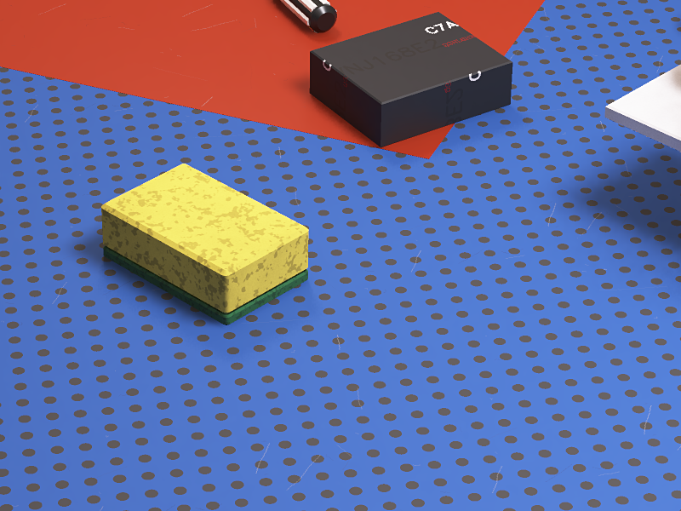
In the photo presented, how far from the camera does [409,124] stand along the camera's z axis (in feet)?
4.48

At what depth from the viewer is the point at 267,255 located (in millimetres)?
1222

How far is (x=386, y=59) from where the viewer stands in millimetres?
1388

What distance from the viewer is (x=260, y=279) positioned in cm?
122.4

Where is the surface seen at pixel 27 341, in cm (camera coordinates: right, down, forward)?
(-14.9, 4.1, 120.8)

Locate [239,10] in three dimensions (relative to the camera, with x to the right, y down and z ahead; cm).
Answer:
(-5.9, -14.4, 149.3)

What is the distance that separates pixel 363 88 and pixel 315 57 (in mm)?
46

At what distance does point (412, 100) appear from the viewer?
135.8 centimetres

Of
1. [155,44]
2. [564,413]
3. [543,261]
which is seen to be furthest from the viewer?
[155,44]

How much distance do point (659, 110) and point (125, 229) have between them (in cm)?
27.1

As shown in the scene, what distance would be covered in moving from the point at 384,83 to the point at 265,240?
172 mm

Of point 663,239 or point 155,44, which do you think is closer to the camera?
point 663,239

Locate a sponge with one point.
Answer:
[205, 243]

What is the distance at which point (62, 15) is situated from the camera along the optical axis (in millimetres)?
1485

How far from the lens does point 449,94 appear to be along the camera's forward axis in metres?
1.37

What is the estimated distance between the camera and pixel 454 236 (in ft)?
4.23

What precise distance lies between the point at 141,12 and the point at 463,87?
22.2 cm

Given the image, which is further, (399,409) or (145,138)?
(145,138)
